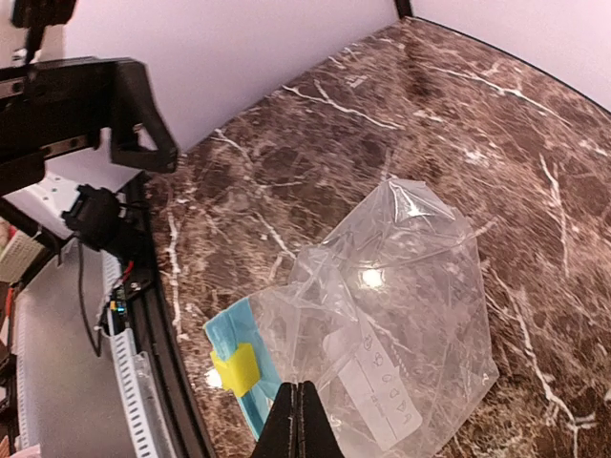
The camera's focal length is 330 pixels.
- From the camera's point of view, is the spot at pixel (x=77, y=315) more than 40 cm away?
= yes
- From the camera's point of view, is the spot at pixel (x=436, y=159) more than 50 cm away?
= no
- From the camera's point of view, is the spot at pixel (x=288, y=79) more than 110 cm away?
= no
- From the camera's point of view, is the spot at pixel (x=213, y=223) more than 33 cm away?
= yes
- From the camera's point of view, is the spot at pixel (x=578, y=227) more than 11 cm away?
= yes
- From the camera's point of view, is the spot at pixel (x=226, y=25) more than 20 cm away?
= yes
